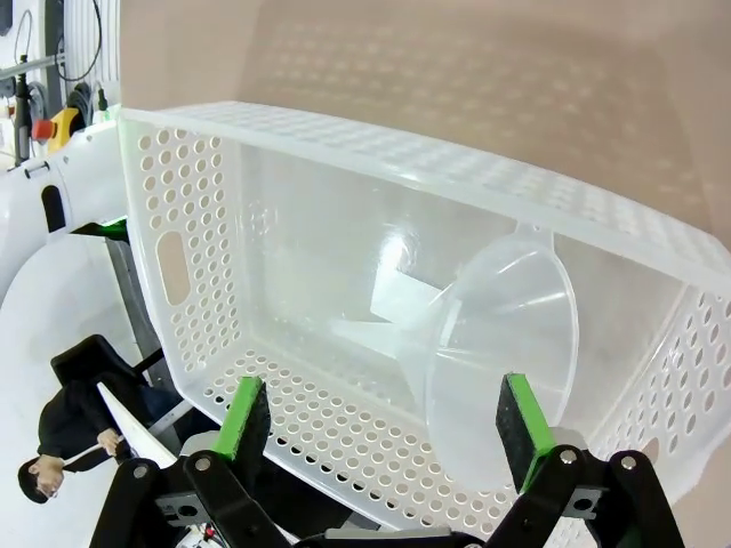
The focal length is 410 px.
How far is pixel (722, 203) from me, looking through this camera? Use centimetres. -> 11.9
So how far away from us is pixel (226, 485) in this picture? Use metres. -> 0.083
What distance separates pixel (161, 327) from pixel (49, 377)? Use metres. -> 2.937
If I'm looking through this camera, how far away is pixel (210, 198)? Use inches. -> 9.6
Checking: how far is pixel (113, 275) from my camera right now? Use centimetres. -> 250.3
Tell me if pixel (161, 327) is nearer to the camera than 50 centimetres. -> Yes.
